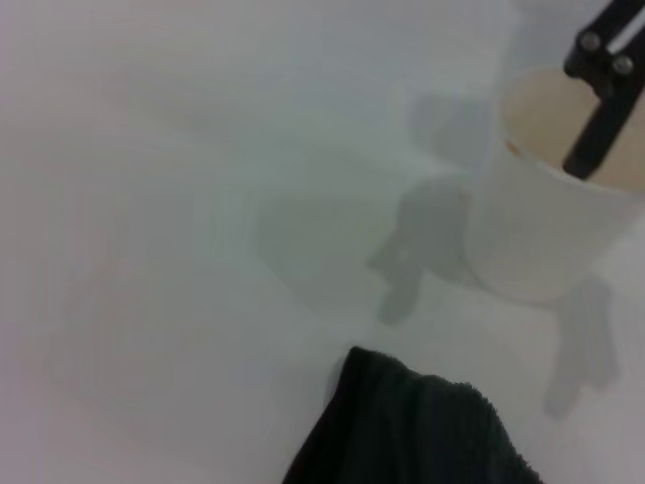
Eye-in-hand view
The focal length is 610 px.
Q: How far off is the cup at (549,217) from the spot at (246,292)? [centimeters]
A: 12.2 cm.
Q: Depth comparison between the spot at (522,40) and the cup at (549,217): which is farther?
A: The spot at (522,40).
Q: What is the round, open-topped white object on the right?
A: A cup
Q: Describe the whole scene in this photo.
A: A white cup stands on a pale, plain surface at the right, with a black jointed mechanical part reaching over its rim from the upper right corner. A dark, fabric-like shape enters from the bottom edge, and soft grey shadows fall across the surface. The picture is slightly blurry.
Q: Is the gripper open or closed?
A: It can't be told for sure from this view
Q: I'm wondering how far the spot at (158,376) is from the spot at (375,183). [centimeters]
A: 14.0 cm.
